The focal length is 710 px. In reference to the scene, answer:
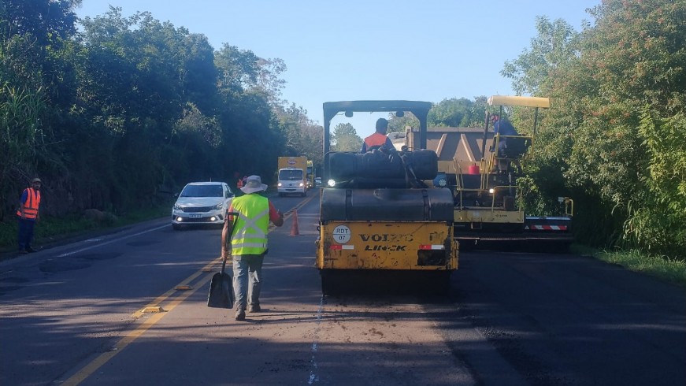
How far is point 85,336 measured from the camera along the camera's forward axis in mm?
7867

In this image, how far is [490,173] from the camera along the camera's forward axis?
1596cm

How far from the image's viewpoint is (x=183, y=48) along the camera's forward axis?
48.9 m

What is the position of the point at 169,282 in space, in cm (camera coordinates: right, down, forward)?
(-286, 147, 1177)

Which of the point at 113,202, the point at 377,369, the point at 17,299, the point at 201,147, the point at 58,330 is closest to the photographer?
the point at 377,369

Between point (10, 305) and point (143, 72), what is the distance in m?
25.9

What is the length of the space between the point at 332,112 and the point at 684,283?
6364 millimetres

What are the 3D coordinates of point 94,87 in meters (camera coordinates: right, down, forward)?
(-10.94, -4.62, 31.38)

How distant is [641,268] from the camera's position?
13.4 meters

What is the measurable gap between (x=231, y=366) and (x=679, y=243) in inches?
426

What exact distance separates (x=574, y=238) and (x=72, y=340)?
526 inches

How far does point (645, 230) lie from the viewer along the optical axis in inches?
589

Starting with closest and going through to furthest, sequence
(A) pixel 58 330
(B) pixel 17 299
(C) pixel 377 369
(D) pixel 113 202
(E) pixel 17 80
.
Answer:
(C) pixel 377 369 → (A) pixel 58 330 → (B) pixel 17 299 → (E) pixel 17 80 → (D) pixel 113 202

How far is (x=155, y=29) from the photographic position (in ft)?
154

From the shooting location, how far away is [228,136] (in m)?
57.0

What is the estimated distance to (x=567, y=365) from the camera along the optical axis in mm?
6711

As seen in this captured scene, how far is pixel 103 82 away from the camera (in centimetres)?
3169

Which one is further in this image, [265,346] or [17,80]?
[17,80]

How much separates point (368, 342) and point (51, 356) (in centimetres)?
318

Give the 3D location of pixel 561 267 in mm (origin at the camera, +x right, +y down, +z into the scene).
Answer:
(4276, 1453, 13938)

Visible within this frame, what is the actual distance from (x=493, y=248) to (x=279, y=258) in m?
5.43

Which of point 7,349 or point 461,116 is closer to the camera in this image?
point 7,349

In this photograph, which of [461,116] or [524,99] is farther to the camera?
[461,116]
